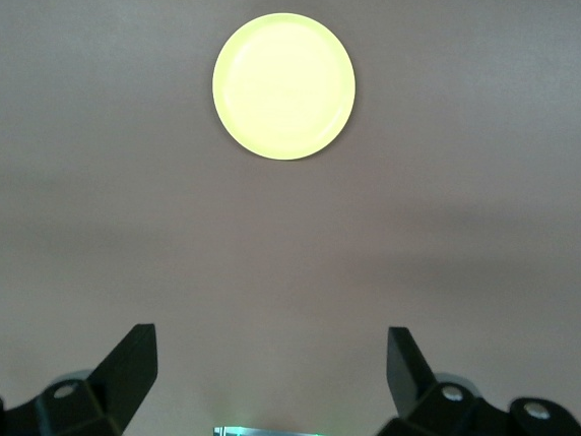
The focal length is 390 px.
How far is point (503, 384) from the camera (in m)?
0.617
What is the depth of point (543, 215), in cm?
55.9
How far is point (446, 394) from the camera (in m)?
0.103
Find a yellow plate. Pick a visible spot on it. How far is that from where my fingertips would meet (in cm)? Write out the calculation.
Where the fingertips would meet: at (276, 336), depth: about 16.4 cm
Yellow plate: at (284, 84), depth: about 52.2 cm
Ahead = object depth - fingertip depth = 52.2 - 16.4 = 35.8 cm
Right of the fingertips: about -1.2 cm
Down from the fingertips: about -20.4 cm
Total distance = sqrt(ahead^2 + right^2 + down^2) = sqrt(35.8^2 + (-1.2)^2 + (-20.4)^2) = 41.2 cm
